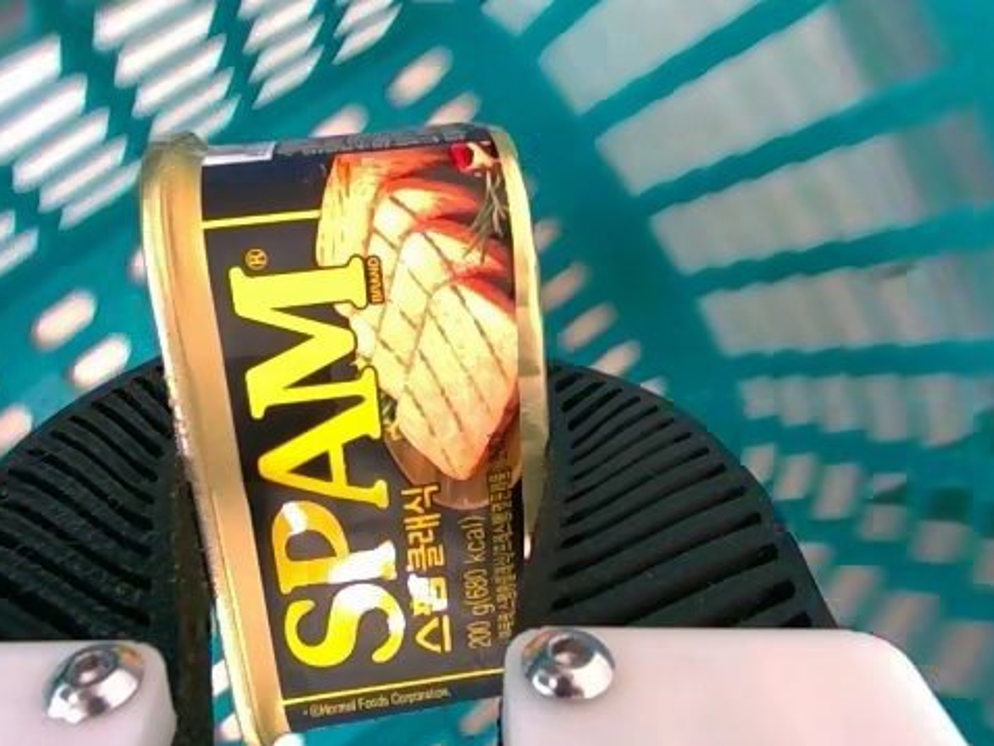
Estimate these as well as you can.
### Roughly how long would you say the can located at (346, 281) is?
8.0 cm.

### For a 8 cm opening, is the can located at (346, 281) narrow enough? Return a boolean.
True

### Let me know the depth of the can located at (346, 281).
10.3 cm.

